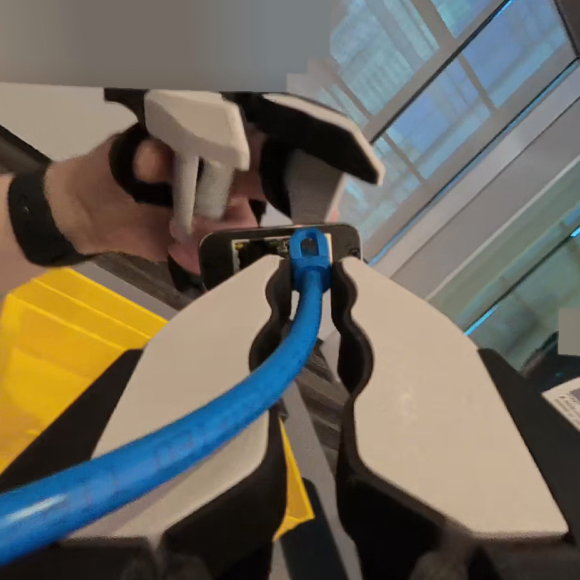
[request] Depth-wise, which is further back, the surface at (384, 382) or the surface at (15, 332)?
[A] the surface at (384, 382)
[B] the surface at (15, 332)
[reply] B
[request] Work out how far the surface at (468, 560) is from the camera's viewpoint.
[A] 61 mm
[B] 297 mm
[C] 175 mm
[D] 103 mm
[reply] A
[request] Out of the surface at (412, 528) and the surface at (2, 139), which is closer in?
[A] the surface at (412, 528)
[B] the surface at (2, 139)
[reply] A
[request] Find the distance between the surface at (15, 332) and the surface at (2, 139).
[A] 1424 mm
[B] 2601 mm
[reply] B
